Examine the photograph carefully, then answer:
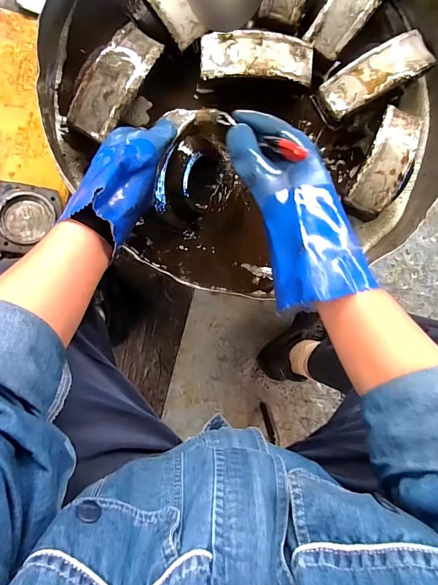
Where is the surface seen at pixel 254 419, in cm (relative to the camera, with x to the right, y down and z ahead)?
(8.5, 30.7, 92.3)

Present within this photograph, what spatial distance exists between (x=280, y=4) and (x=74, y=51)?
0.303m

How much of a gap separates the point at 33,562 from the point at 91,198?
253mm

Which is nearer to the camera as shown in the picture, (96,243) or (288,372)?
(96,243)

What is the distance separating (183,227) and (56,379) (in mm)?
283

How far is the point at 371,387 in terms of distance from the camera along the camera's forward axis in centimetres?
32.1

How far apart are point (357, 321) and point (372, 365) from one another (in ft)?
0.127

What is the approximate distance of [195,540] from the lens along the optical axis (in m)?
0.238

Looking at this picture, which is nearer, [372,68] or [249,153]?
[249,153]

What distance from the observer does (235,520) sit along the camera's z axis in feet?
0.852

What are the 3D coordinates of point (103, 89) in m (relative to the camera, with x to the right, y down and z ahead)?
(-0.147, -0.258, 0.416)

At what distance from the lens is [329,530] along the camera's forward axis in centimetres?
24.2

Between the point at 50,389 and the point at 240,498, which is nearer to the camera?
the point at 240,498

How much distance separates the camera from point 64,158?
0.471 metres

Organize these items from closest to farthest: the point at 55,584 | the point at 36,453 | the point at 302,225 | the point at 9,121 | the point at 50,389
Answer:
the point at 55,584 → the point at 36,453 → the point at 50,389 → the point at 302,225 → the point at 9,121

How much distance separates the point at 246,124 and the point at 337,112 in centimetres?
19.5

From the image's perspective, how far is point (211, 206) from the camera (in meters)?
0.516

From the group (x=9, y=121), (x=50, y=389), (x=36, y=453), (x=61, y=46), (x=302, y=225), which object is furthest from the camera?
(x=9, y=121)

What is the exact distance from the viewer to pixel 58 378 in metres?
0.319

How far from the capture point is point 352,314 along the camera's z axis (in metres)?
0.329

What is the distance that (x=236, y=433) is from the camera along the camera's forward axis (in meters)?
0.402

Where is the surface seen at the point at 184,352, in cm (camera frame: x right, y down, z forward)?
(-8.6, 13.9, 87.2)

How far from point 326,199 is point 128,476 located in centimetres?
30.5
